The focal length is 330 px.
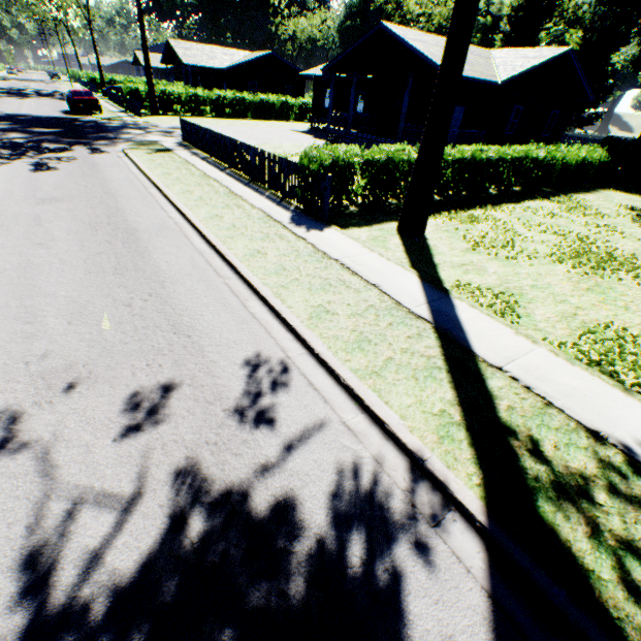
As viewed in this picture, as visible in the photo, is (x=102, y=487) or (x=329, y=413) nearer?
(x=102, y=487)

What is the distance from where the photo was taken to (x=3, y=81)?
192 ft

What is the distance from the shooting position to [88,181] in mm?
11203

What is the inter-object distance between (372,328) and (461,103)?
75.8 ft

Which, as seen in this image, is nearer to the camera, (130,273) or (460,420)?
(460,420)

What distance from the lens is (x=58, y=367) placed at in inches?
164

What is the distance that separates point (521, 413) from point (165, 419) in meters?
4.25

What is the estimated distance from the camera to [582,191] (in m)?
17.9

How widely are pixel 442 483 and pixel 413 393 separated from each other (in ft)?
3.80

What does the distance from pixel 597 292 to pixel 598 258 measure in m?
2.39

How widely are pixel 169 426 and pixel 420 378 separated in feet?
10.3

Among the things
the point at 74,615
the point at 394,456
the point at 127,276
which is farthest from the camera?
the point at 127,276

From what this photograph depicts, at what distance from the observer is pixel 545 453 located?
3659mm

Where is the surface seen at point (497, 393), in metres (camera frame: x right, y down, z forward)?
(2.32, 0.96, 4.36)

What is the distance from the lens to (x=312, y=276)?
666 cm

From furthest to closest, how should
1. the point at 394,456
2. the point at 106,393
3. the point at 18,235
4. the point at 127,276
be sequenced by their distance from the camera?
the point at 18,235
the point at 127,276
the point at 106,393
the point at 394,456

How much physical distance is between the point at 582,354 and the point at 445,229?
5.92 m

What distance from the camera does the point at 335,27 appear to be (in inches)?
3066

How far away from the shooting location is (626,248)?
10.3 metres

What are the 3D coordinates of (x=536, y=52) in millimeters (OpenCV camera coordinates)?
(13700, -17048, 21070)

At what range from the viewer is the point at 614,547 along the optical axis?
292cm

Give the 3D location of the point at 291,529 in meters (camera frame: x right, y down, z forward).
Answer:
(-0.25, 1.83, 2.90)
